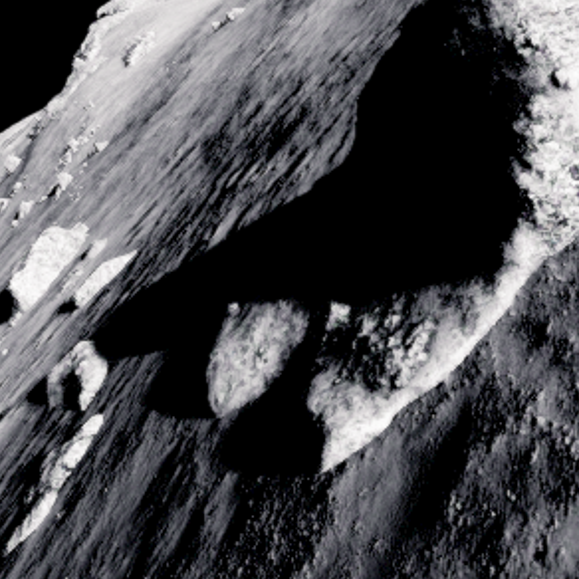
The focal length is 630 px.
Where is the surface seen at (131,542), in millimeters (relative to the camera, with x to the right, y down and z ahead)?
(-2381, 3549, 10126)

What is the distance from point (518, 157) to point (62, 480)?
11.3m

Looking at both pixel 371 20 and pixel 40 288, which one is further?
pixel 40 288

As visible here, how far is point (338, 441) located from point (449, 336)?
1.66 meters

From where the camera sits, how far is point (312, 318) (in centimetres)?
985

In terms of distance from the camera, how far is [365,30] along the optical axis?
25.3 m

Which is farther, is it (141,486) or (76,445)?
(76,445)

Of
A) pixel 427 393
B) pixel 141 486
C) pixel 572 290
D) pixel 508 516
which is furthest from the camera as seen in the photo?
pixel 141 486

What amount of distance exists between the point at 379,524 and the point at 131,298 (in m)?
15.7

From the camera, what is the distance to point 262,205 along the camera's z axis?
56.8ft

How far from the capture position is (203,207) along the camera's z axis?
75.1 ft

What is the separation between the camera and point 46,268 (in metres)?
34.0

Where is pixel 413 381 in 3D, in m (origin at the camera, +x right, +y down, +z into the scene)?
(1.28, 0.88, 7.32)

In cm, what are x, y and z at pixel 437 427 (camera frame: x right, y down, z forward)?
(138, 123, 676)

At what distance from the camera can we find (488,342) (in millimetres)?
6986

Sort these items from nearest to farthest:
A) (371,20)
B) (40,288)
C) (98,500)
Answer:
(98,500)
(371,20)
(40,288)

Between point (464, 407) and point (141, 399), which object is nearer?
point (464, 407)

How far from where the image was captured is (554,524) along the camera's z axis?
5.22m

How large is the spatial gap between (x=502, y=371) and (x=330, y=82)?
18.3 metres

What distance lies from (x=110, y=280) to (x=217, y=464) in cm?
1709

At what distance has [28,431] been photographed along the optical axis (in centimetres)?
1876

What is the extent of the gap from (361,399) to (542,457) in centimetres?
235

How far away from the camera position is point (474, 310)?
7274 mm
